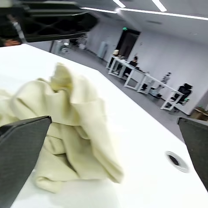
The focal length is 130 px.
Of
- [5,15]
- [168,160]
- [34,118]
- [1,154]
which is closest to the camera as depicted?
[1,154]

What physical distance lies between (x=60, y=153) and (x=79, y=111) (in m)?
0.069

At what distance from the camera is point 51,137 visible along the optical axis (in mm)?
160

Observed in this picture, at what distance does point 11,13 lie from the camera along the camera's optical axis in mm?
119

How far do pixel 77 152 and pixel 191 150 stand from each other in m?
0.119

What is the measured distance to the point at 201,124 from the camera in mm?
67

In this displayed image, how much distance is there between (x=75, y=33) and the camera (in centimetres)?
14.4

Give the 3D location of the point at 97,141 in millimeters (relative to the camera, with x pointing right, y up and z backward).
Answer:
(-7, -38, -132)

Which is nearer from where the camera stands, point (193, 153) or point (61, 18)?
point (193, 153)

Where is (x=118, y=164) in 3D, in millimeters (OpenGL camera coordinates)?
(16, -64, -136)

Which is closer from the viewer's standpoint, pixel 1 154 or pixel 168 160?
pixel 1 154

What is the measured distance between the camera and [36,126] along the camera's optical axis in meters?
0.083

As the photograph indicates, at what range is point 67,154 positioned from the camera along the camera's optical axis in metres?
0.153

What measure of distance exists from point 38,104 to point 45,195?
9.2 centimetres

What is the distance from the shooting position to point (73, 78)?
146 millimetres

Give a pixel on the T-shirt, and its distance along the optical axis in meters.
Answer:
(63, 126), 0.157 meters

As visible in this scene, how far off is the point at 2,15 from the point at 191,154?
0.593 ft

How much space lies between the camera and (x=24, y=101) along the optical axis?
148 millimetres
